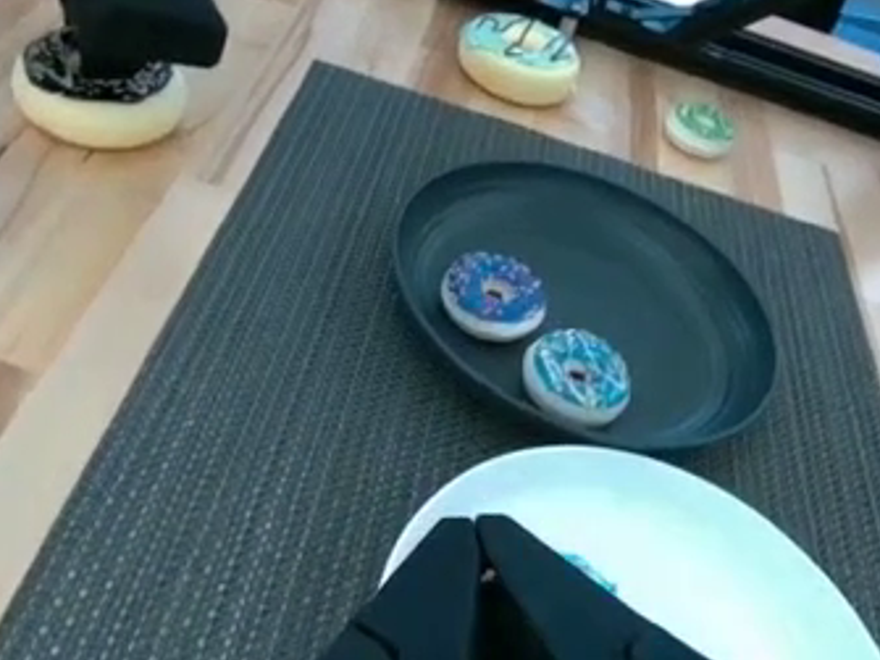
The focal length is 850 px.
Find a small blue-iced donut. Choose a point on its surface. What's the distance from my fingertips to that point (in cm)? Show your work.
Where the fingertips would meet: pixel (481, 560), depth ≈ 11.0 cm
Small blue-iced donut: pixel (492, 287), depth ≈ 40.1 cm
Forward = object depth − fingertip depth = 40.1 − 11.0 = 29.1 cm
Right of the fingertips ≈ 3.2 cm
Down from the fingertips ≈ -7.7 cm
Straight-line distance = √(forward² + right² + down²) = √(29.1² + 3.2² + (-7.7)²) = 30.3 cm
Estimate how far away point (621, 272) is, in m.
0.455
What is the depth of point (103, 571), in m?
0.286
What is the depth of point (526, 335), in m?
0.401
